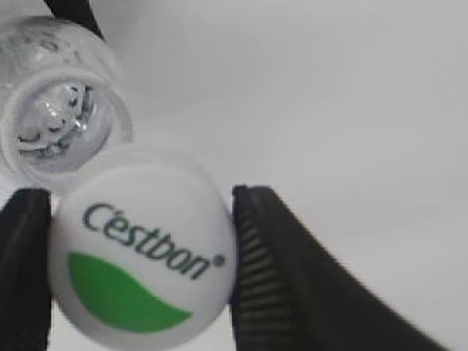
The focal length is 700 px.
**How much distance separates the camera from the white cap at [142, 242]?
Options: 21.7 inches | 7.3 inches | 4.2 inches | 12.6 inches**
4.2 inches

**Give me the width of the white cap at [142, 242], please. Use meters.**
0.030 meters

